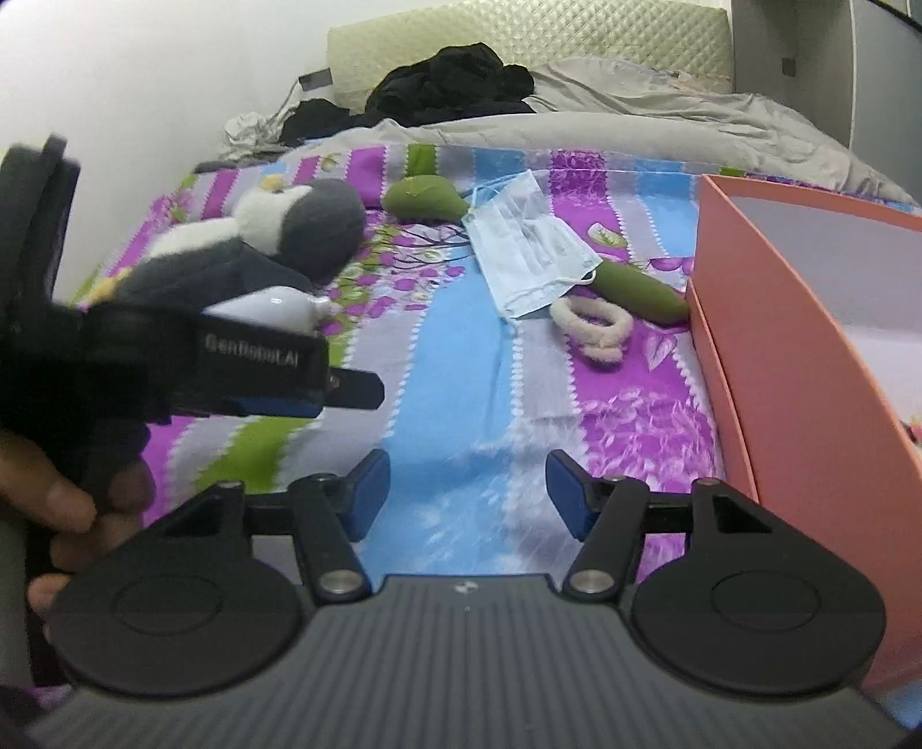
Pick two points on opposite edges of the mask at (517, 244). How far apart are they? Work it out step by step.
Physical span: about 9.2 cm
Endpoints: (478, 261), (566, 224)
Span in pixels = sqrt((566 - 478)^2 + (261 - 224)^2) = 95 px
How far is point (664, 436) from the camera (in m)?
0.20
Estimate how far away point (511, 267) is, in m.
0.38
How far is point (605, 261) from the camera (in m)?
0.34
